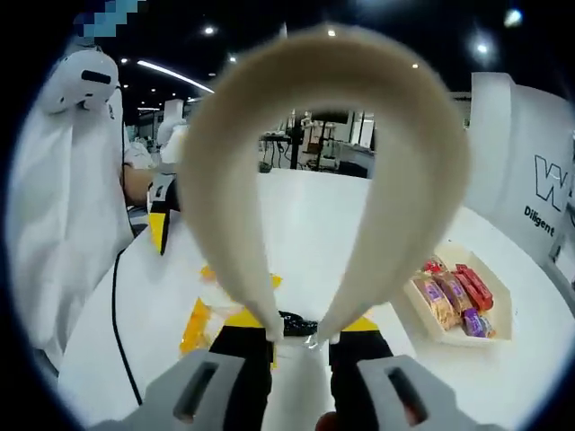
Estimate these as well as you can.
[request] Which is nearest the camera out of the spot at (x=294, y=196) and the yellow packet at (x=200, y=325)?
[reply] the yellow packet at (x=200, y=325)
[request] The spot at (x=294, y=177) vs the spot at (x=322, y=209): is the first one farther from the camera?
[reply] yes
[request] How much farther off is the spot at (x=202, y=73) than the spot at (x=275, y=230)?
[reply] 120.5 inches
